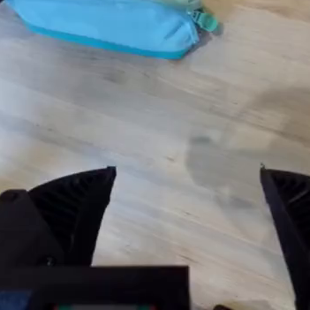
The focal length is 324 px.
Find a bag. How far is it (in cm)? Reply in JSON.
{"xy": [106, 20], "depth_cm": 36.4}
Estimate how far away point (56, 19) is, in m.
0.373
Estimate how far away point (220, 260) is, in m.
0.434
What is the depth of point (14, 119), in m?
0.473
